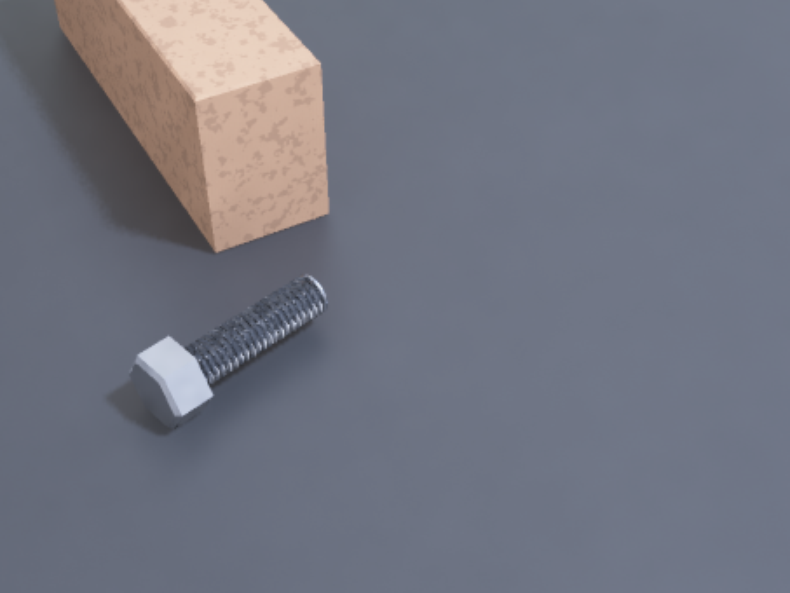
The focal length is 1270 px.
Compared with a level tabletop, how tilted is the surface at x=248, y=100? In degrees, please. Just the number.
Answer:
90
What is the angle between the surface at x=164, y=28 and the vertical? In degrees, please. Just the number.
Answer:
90
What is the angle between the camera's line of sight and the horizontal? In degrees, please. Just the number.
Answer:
43
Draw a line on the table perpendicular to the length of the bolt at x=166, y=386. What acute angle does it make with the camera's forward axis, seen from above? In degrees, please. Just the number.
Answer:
44
